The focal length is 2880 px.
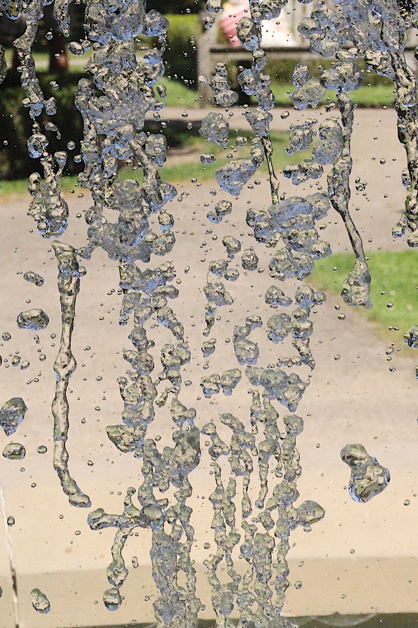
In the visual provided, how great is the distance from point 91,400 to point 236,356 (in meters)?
4.19

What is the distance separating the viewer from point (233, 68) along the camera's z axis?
2396 centimetres

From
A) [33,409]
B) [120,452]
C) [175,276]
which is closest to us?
[120,452]

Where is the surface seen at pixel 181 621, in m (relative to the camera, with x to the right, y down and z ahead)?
(-0.05, 0.55, 5.12)

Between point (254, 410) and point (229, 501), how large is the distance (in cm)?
28

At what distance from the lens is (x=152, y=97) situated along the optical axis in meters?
5.32

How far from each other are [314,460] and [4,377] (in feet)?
12.0

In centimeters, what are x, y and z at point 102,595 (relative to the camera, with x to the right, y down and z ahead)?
(-23, 61, 626)

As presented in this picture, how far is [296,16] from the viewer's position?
2585cm

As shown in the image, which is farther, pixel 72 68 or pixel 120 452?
pixel 72 68

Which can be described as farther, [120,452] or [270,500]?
[120,452]

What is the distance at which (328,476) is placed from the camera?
667 cm

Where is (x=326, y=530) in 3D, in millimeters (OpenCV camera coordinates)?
(258, 472, 6304)

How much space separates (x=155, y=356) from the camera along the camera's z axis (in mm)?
10068

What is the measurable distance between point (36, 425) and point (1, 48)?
11.8ft

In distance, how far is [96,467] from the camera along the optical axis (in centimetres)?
730

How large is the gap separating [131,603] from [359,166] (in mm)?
13131

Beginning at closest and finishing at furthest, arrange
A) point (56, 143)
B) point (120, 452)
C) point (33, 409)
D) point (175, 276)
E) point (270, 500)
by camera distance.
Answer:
point (270, 500) → point (120, 452) → point (33, 409) → point (175, 276) → point (56, 143)

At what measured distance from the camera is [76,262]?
5.69 m

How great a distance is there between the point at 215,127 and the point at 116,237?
0.97 ft

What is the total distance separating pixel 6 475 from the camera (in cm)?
692

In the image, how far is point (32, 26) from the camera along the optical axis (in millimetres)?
5583
